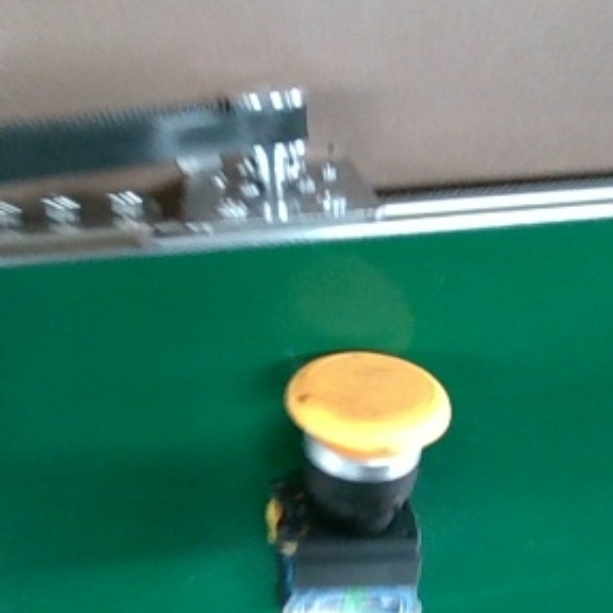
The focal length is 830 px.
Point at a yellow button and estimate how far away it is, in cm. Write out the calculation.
Position in the image: (367, 403)
Endpoints: (286, 405), (450, 405)
Size in the image = 450 - 286 = 164 px
True size: about 4.1 cm
Depth = focal length * true size / size in the image = 830 * 4.1 / 164 = 20.7 cm
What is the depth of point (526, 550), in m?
0.244
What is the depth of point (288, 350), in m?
0.207
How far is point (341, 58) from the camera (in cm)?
24.4
